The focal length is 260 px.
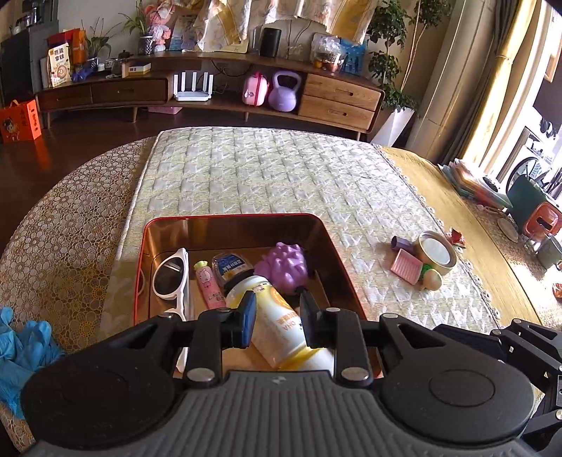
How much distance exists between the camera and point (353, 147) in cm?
58.8

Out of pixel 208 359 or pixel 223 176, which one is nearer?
pixel 208 359

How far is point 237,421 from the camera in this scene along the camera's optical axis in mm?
45

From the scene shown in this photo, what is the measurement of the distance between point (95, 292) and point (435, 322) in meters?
0.410

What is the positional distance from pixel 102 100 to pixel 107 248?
166.5 centimetres

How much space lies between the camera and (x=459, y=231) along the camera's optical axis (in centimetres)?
44.2

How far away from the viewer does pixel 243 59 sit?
133.3 centimetres

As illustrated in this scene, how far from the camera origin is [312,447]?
0.126ft

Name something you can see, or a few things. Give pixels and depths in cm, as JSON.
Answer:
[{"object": "pink tube", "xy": [210, 287], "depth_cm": 24.1}, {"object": "purple spiky toy", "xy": [285, 264], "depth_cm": 24.2}, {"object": "blue-labelled packet", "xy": [230, 264], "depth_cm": 26.3}]

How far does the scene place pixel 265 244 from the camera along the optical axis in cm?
30.1

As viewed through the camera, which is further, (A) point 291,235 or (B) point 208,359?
(A) point 291,235

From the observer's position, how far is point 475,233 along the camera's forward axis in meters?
0.455

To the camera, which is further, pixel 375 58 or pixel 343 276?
pixel 375 58

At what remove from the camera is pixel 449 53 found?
3.846 feet

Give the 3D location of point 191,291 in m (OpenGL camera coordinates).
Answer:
(-0.088, -0.058, -0.253)

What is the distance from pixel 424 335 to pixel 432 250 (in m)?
0.328

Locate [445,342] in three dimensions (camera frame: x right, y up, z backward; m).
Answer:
(0.054, -0.035, -0.067)

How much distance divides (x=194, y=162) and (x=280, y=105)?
1.289 meters
